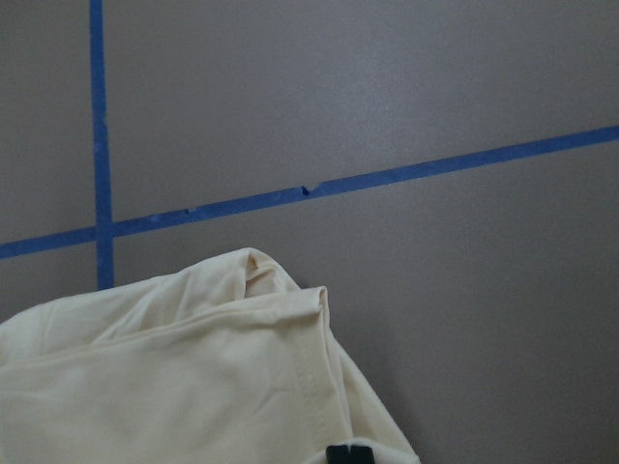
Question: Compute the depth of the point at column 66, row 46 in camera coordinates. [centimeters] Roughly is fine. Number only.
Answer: 33

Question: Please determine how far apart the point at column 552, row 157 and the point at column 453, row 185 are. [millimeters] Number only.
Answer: 69

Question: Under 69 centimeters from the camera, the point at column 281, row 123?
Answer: Yes

